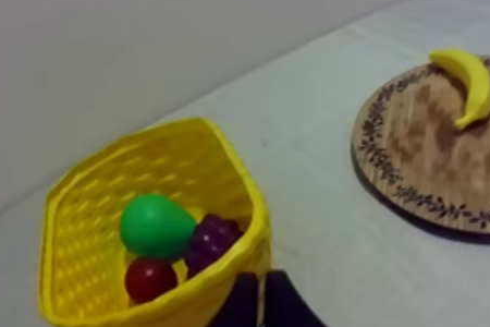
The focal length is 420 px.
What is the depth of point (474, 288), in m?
0.28
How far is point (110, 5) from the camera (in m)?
0.54
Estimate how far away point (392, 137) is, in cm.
41.6
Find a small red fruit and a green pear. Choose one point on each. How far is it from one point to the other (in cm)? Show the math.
Small red fruit: pixel (148, 278), depth ~ 35.3 cm
Green pear: pixel (156, 223), depth ~ 37.2 cm
Gap in the image plane ~ 4.6 cm
Depth gap = 37.2 - 35.3 = 1.9 cm
Distance = sqrt(gap in the image plane**2 + depth gap**2) = sqrt(4.6**2 + 1.9**2) = 5.0 cm
